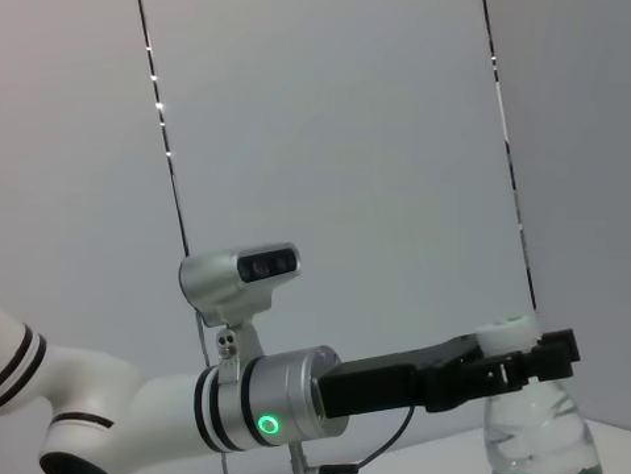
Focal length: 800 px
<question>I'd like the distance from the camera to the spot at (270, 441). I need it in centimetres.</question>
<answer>Approximately 53.2 cm</answer>
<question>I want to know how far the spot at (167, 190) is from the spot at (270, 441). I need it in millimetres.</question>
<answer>Approximately 416 mm</answer>
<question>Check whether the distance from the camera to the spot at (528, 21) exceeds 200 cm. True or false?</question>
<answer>False</answer>
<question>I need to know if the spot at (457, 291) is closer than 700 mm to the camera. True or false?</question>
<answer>False</answer>
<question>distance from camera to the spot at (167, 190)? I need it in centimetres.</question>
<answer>Approximately 88.0 cm</answer>
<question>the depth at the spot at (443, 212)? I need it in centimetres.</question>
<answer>Approximately 96.7 cm</answer>
